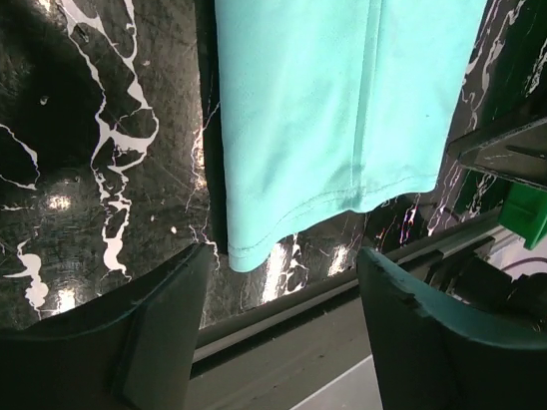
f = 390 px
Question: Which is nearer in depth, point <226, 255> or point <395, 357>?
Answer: point <395, 357>

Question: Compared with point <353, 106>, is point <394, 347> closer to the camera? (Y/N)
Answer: Y

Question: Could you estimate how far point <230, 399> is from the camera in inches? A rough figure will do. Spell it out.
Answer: twelve inches

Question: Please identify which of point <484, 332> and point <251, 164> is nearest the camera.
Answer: point <484, 332>

